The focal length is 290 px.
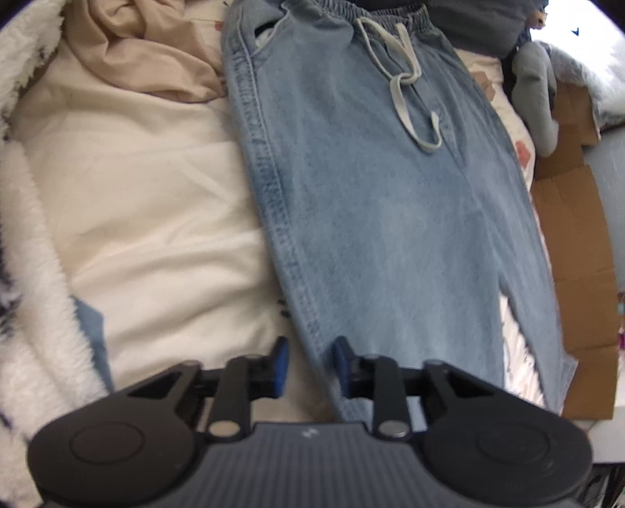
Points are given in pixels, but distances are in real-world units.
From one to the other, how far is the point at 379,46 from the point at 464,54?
264mm

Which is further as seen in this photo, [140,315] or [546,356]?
[546,356]

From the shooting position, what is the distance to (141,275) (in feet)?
0.405

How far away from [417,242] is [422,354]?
89 millimetres

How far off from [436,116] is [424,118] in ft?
0.055

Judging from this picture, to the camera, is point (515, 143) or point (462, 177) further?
point (515, 143)

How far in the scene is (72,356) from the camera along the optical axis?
0.271 feet

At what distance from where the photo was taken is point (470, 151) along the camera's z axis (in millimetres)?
298

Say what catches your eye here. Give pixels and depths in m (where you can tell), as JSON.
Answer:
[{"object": "fleece blanket", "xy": [24, 297]}, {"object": "jeans", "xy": [371, 203], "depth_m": 0.200}, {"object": "cream bedding", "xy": [149, 219], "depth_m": 0.131}]

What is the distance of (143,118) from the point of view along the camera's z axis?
0.134 meters

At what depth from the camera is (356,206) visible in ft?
0.622

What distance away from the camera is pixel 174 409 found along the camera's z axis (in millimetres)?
63

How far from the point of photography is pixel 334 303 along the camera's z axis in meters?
0.164

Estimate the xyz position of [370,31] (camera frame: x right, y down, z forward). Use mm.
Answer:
(71, -278, 245)

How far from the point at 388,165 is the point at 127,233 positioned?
0.651 feet

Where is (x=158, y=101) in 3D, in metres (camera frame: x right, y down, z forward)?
(-0.092, -0.103, 0.137)

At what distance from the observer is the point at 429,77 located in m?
0.290

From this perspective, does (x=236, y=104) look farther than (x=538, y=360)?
No
